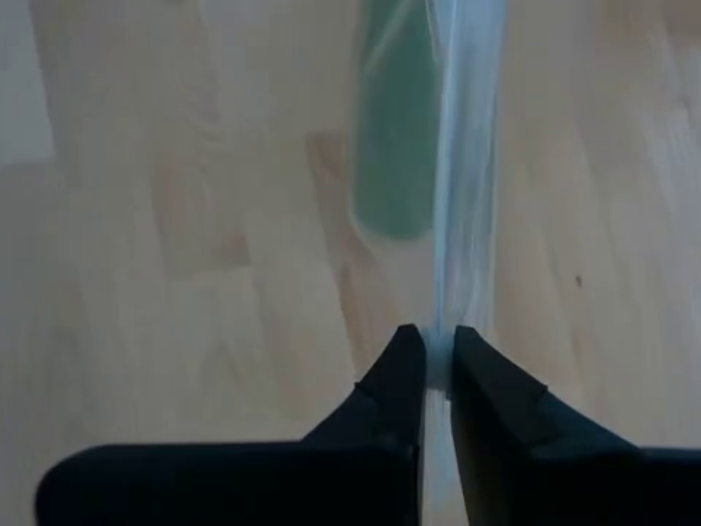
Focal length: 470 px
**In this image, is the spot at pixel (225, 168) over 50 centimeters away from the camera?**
no

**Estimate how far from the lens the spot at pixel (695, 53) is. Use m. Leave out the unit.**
0.284

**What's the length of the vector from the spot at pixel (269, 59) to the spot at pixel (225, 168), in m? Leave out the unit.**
0.068

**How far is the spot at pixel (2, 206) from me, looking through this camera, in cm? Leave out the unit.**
25.2

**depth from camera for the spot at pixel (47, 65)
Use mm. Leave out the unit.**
261

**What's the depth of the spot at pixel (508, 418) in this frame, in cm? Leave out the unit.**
6.4

